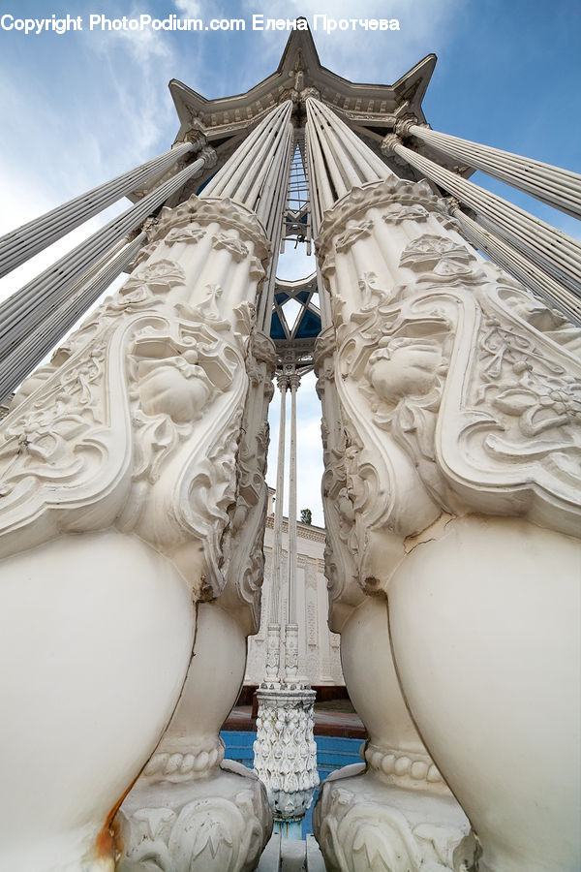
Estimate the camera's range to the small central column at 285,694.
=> approximately 4.36 m
